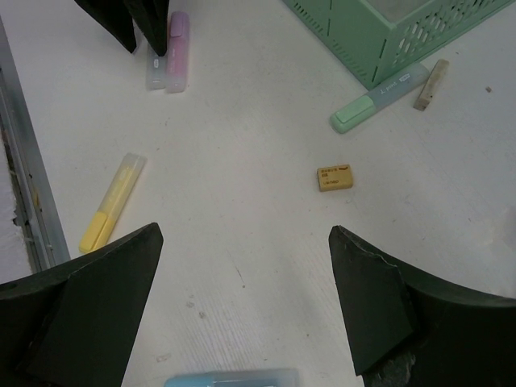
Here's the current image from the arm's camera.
The forward offset of the small yellow eraser seen at 334,177 from the gripper's fingertips along the gripper's pointing direction is 13.2 cm.
In the left-right direction, the small yellow eraser seen at 334,177 is displaced from the claw by 8.0 cm to the right.
